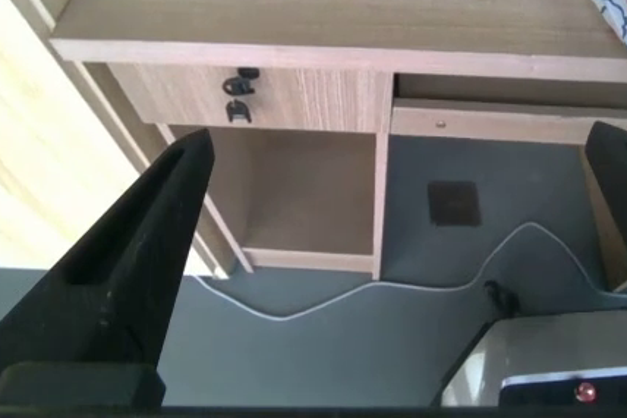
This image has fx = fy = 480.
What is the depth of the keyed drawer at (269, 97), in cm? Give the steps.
Physical size ≈ 27.8 cm
Endpoints: (125, 92), (390, 102)
Size in pixels = √((390 - 125)² + (102 - 92)²) = 265 px
Distance from the camera = focal length × physical size / size in pixels = 480 × 27.8 / 265 = 50.4 cm
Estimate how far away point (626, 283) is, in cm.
94.7
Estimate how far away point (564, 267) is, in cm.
101.9
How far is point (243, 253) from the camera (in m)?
0.939
